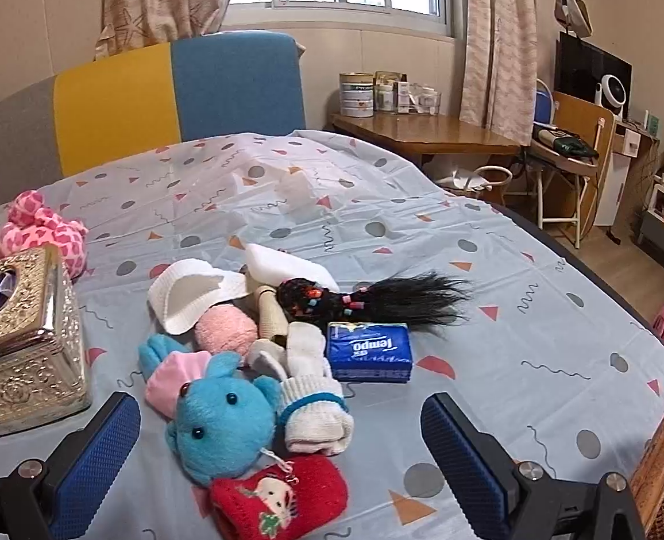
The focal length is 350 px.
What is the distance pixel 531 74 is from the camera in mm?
1227

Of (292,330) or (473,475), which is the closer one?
(473,475)

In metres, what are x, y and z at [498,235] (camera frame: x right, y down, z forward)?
(0.275, -0.058, 0.535)

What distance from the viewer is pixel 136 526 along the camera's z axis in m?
0.166

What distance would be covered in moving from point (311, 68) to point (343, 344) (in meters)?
1.253

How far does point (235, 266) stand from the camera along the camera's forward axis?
437 millimetres

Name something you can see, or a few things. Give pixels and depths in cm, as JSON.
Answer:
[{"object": "blue plush toy", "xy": [219, 419], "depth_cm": 19.8}]

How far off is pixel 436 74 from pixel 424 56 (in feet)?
0.358

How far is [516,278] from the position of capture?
0.440 m

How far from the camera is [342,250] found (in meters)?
0.480

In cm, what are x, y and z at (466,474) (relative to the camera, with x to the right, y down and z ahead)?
(3.8, 5.3, 7.7)

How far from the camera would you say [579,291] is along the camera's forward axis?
0.421 m

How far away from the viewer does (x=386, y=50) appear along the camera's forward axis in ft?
4.216

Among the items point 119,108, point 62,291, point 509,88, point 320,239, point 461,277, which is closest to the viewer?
point 62,291

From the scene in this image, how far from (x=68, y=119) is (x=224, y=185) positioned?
0.658 m

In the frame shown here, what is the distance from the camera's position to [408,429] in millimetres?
257

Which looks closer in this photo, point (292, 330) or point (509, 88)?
point (292, 330)

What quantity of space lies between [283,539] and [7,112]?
1.280 meters
